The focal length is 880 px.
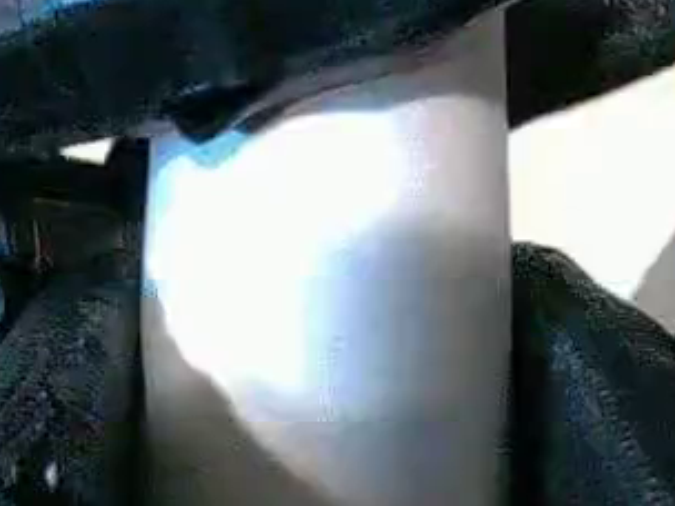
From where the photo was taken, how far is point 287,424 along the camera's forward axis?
0.292 feet

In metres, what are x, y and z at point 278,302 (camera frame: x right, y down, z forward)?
(-0.006, 0.005, 0.090)

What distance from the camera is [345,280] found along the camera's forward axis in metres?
0.089

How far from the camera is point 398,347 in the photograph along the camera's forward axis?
0.295 ft

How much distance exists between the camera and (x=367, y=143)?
0.091m

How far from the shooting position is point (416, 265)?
0.297 ft

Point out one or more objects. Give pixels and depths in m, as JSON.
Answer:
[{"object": "leg", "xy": [323, 407], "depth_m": 0.089}]

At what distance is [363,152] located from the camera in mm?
91

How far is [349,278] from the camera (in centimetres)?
8.9

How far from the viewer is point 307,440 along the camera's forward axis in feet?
0.291
